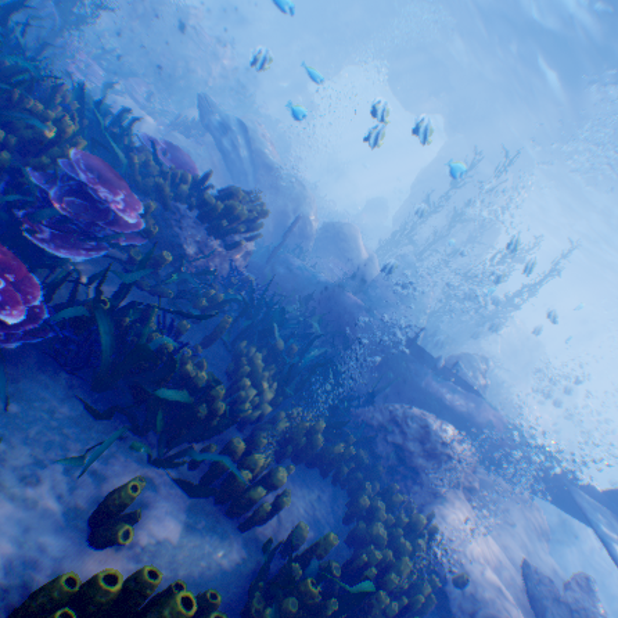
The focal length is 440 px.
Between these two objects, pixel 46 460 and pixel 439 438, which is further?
pixel 439 438

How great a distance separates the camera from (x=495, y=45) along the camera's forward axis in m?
20.9

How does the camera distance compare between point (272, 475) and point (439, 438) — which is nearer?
point (272, 475)

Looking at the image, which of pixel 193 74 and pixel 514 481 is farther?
pixel 193 74

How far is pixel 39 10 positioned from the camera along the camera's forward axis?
9.38m

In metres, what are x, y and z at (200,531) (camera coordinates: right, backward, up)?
(-0.99, -4.40, -2.07)

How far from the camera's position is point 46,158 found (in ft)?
17.0

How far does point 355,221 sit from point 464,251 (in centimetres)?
2269

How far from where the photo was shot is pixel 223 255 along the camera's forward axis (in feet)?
26.2

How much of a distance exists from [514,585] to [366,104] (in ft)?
262

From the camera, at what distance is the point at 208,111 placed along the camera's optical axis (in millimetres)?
13116

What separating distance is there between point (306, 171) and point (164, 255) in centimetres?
3918

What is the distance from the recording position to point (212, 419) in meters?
4.96

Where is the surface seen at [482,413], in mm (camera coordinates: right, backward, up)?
(3818, -9441, -2261)

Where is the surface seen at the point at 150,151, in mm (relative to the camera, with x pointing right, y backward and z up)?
(-2794, -8131, 2838)

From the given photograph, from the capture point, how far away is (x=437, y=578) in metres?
5.57

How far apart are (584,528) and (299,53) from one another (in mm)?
31221

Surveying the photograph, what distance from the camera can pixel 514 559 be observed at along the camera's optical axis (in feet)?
26.4

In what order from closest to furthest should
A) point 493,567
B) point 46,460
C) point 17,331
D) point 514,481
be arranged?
point 46,460 → point 17,331 → point 493,567 → point 514,481

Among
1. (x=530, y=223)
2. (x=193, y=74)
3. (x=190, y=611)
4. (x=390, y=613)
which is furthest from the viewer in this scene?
(x=530, y=223)

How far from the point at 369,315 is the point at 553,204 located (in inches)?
1226

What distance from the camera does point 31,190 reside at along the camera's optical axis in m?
5.08

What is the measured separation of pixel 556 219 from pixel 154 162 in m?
38.1
